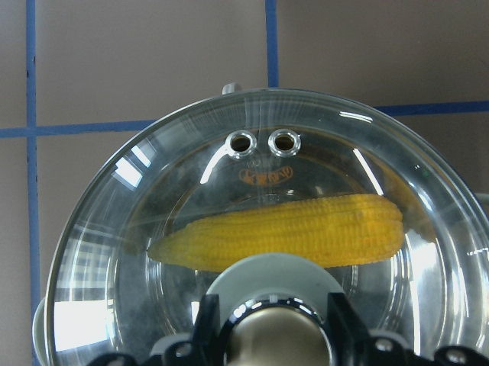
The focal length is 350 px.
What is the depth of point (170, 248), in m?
0.252
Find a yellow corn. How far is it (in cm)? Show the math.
Position in the image: (354, 229)
Edge pixels: (148, 250), (401, 224)
Size in the image = sqrt((401 - 148)**2 + (250 - 224)**2) = 254 px
Real size ~ 17.0 cm
Distance = focal length * real size / size in the image = 350 * 17.0 / 254 = 23.4 cm
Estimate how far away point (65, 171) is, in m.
0.348
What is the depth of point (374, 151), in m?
0.210
